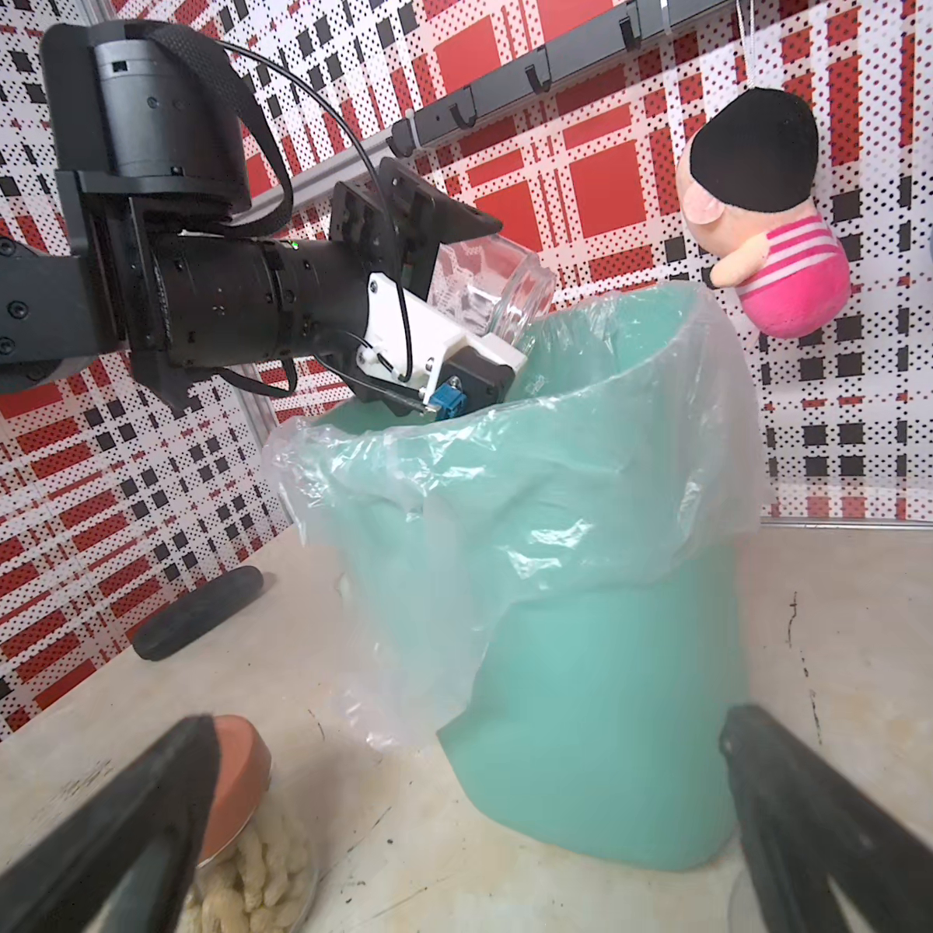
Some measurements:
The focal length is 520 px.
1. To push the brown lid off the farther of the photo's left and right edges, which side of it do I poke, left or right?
left
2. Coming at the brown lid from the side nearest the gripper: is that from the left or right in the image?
right
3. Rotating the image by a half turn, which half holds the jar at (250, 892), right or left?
right
